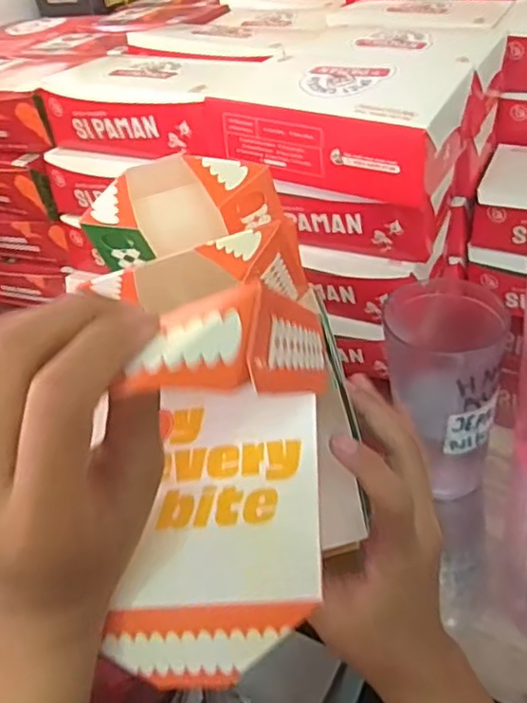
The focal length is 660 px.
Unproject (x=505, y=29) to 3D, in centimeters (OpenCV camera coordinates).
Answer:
(22.4, -29.7, 56.2)

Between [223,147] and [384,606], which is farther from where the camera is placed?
[223,147]

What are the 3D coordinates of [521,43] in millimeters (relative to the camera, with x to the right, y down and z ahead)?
(242, -288, 569)

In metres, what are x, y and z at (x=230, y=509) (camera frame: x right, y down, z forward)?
(-0.012, 0.059, 0.266)

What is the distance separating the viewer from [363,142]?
1.415 ft

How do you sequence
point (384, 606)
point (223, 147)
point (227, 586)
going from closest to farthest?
point (227, 586)
point (384, 606)
point (223, 147)

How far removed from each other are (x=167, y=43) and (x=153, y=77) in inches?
4.33

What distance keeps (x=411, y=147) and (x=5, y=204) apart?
0.44 m

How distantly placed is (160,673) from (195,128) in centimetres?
39.0

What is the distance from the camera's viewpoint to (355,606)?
0.35m

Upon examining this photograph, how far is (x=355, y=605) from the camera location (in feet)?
1.14

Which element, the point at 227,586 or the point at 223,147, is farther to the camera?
the point at 223,147

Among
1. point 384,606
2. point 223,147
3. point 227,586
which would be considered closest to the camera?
point 227,586

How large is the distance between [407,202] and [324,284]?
0.12 meters

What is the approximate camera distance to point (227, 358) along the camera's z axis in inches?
7.91

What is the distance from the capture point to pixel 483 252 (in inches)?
23.93

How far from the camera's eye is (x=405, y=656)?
34.6cm

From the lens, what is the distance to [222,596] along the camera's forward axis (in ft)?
0.84

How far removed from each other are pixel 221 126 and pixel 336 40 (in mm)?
177

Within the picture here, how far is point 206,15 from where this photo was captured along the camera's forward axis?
79.1cm

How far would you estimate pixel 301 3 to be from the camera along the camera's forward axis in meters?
0.81

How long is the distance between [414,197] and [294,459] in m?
0.24

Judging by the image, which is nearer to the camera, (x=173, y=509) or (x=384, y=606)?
(x=173, y=509)
